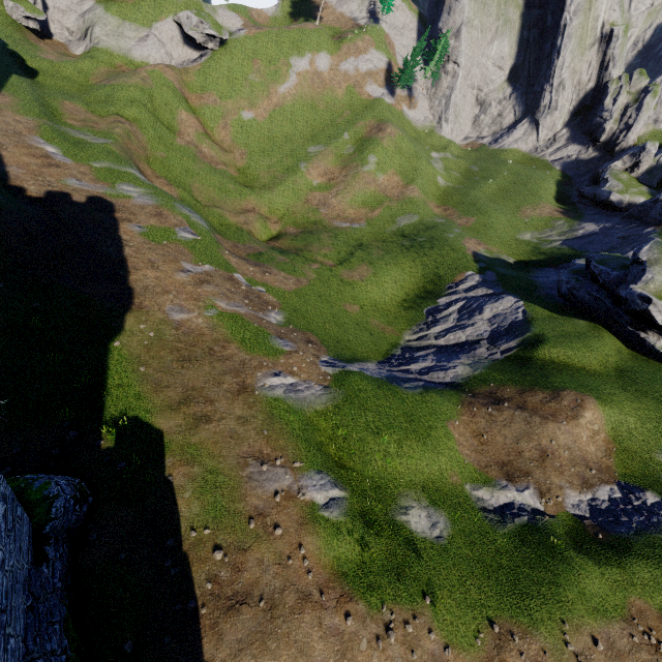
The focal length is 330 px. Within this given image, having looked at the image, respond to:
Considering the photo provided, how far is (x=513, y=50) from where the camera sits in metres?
64.2

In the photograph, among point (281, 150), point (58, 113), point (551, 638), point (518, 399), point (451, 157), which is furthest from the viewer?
point (451, 157)

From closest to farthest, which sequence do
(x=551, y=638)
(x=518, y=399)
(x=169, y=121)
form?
(x=551, y=638), (x=518, y=399), (x=169, y=121)

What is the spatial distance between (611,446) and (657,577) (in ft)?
26.9

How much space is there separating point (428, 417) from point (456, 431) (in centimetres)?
195

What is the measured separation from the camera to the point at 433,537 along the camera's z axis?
15.6 m

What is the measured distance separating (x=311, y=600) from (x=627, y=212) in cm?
5965

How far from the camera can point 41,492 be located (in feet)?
31.4

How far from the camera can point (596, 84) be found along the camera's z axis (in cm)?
5906

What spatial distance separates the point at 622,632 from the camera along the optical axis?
44.5 feet

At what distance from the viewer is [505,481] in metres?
19.2

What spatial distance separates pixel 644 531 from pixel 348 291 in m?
27.9

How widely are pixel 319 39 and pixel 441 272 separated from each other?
1894 inches

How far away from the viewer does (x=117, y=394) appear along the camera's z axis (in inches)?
623

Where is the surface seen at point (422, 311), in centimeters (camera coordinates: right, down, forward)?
(1005, -210, 3634)

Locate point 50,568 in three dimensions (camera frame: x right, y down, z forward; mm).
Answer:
(-7709, 6516, 9086)

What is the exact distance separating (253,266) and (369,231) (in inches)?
830

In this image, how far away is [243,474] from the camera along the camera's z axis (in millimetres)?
14727

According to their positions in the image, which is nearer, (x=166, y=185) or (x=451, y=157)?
(x=166, y=185)

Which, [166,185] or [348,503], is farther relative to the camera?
[166,185]

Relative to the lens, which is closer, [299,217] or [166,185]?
[166,185]

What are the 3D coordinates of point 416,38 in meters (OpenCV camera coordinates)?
(17.21, -58.93, 66.75)

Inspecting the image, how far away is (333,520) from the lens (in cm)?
1444
